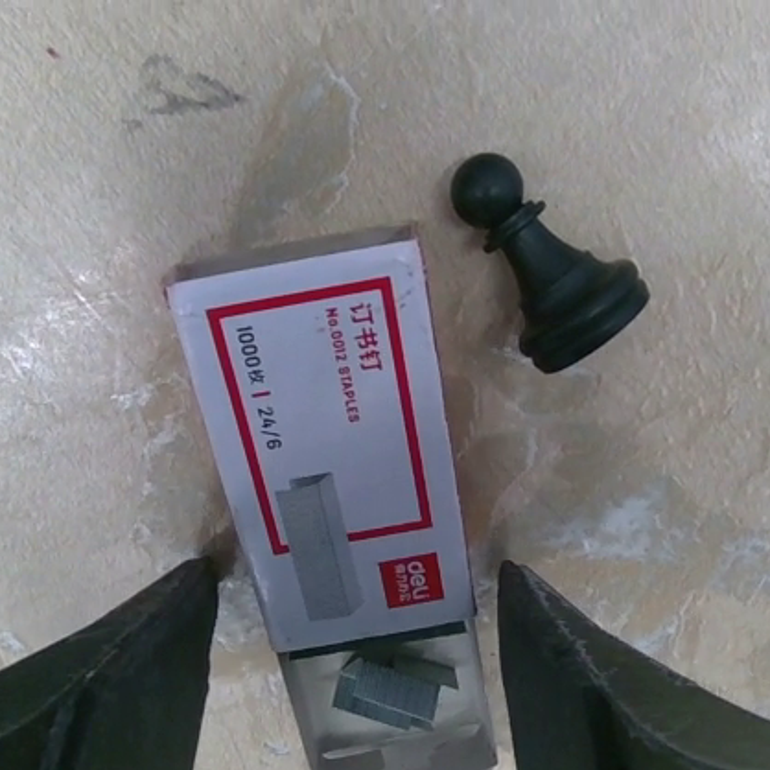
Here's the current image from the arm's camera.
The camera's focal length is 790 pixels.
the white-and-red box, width 3.6 cm
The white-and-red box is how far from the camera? 11.4 cm
